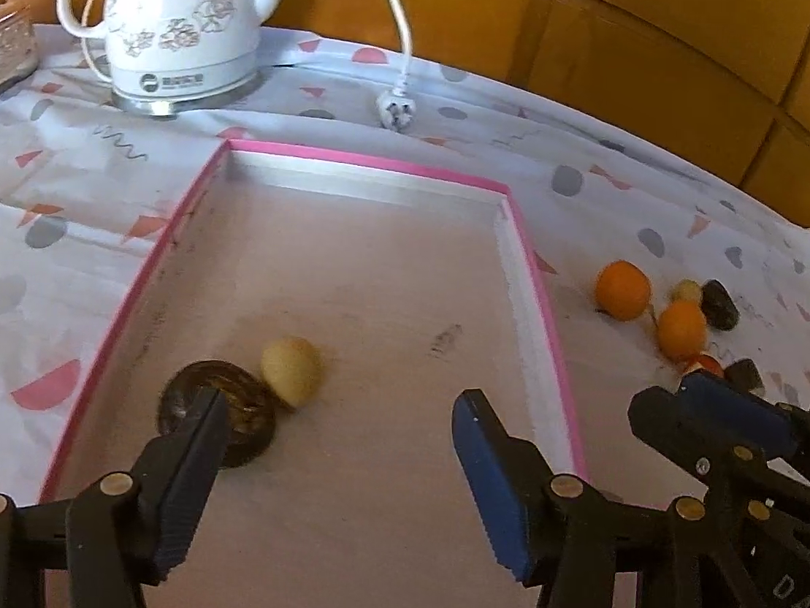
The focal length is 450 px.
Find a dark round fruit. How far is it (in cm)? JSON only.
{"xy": [252, 401], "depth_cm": 15.6}
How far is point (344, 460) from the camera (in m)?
0.17
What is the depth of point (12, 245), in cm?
22.7
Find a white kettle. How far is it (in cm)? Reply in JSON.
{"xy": [187, 2], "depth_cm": 29.5}
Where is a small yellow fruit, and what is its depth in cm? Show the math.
Location: (292, 365)
Edge pixels: (272, 342), (314, 394)
Apparent span = sqrt((314 - 272)^2 + (394 - 342)^2) = 67 px
Physical span: about 2.7 cm
Depth = focal length * physical span / apparent span = 450 * 2.7 / 67 = 18.1 cm
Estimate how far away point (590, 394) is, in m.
0.21
